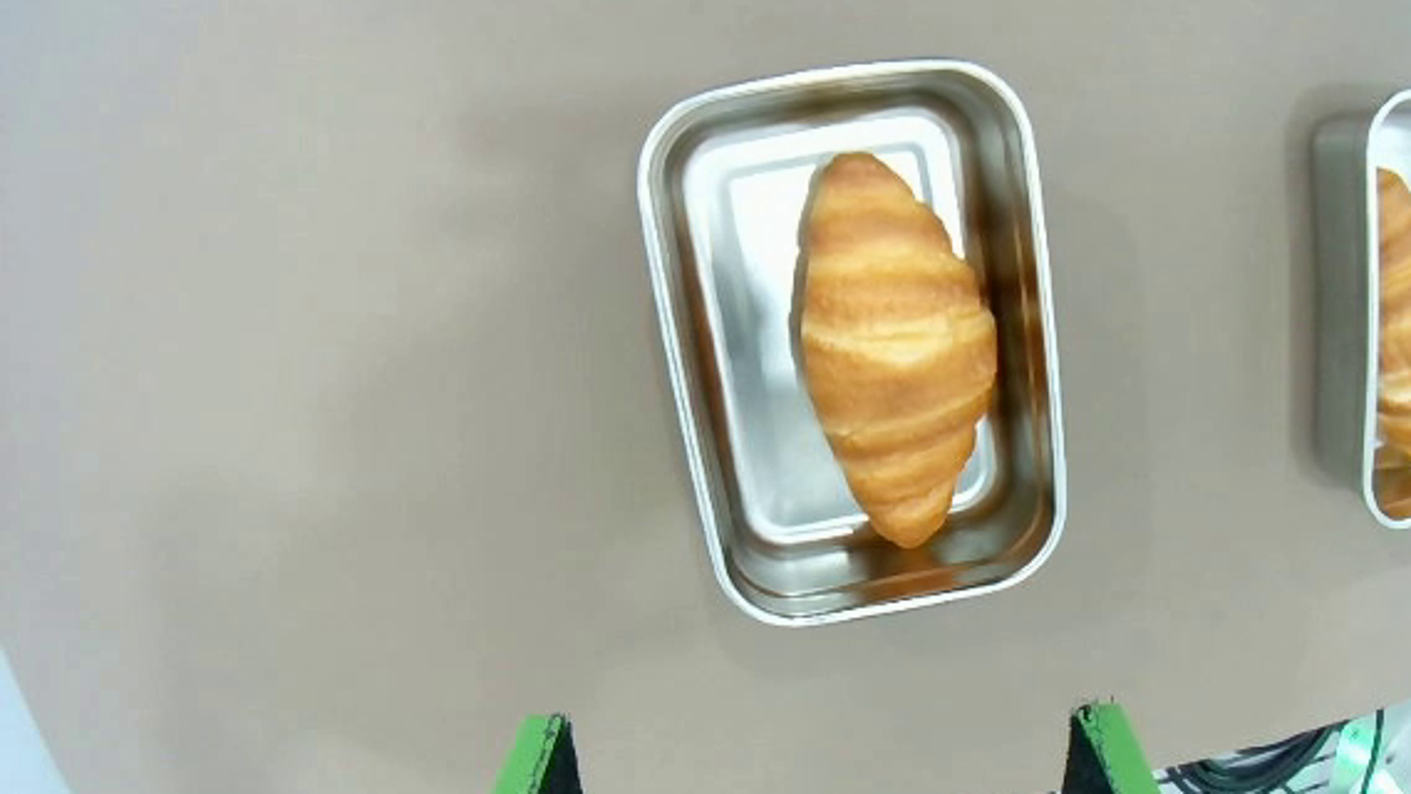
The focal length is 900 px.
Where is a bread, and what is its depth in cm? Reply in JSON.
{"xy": [896, 323], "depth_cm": 29.2}
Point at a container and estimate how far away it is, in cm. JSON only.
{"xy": [730, 160], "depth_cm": 31.5}
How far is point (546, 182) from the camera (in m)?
0.312
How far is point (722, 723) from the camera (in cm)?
39.4
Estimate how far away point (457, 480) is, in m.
0.348
